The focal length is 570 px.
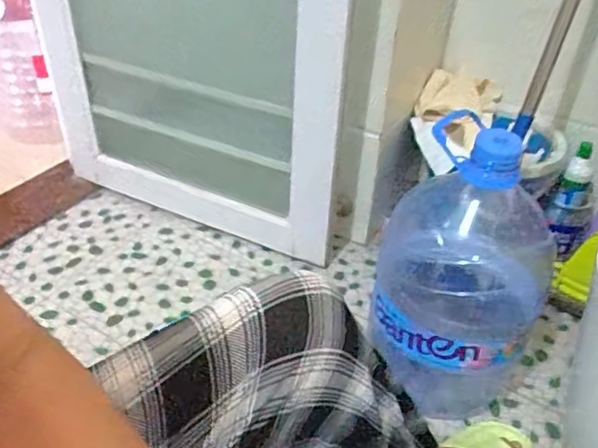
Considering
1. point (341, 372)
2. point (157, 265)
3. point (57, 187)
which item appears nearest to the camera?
point (341, 372)

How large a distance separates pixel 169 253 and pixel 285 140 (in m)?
0.36

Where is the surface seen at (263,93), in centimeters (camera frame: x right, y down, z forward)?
(-6.3, -23.3, 101.4)

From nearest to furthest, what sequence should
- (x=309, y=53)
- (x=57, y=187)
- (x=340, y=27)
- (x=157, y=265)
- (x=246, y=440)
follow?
(x=246, y=440) → (x=340, y=27) → (x=309, y=53) → (x=157, y=265) → (x=57, y=187)

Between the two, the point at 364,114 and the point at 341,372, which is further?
the point at 364,114

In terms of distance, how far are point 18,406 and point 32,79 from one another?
1.27 meters

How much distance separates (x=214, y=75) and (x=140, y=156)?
337 mm

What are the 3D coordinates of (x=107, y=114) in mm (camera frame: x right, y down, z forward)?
(-423, -244, 1266)

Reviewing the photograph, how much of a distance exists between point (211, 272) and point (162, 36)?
46.6 cm

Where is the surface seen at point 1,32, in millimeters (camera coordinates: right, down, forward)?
(-705, -456, 1364)

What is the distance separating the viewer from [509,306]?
0.73 m

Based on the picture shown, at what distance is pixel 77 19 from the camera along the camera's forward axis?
1.15 m

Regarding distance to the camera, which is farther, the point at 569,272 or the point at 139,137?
the point at 139,137

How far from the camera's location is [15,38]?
1.35m

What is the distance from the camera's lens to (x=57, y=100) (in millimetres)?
1356

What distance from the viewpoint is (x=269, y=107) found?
1.03m

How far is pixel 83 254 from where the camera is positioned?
1202 millimetres

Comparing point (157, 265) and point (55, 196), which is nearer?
point (157, 265)

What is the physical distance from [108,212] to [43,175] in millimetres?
255

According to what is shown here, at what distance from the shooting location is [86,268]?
117.0cm

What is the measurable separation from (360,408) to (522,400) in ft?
1.73

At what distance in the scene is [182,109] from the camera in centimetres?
113.7

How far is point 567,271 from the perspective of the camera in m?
1.07
